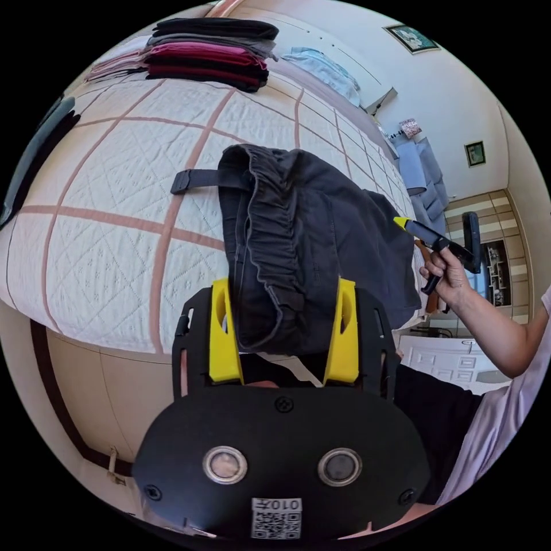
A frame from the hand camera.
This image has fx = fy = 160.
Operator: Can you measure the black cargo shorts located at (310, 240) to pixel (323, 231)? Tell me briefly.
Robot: Around 0.031 m, point to point.
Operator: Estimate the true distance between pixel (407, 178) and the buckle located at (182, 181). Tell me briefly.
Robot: Just about 2.009 m.
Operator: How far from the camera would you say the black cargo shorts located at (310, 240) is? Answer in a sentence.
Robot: It's roughly 0.175 m from the lens.
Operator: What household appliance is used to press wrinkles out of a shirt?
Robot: An iron
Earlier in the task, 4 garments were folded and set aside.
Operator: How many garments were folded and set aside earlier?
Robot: 4 garments
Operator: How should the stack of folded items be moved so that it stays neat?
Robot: Support it from underneath, keep level
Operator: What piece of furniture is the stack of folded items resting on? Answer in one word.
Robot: Bed
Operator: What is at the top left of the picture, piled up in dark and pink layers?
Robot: A stack of folded clothes
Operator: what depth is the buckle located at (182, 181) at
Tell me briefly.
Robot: Looks like 0.127 m.
